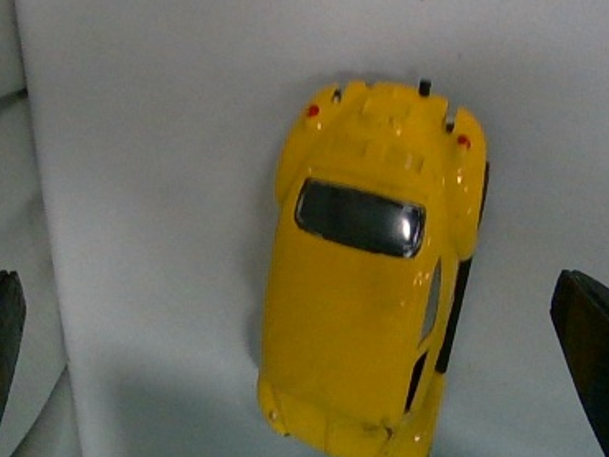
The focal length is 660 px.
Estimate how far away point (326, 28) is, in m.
0.154
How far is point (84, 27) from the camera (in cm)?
18.2
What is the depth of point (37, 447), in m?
0.227
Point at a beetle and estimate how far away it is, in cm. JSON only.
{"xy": [367, 285], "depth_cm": 13.2}
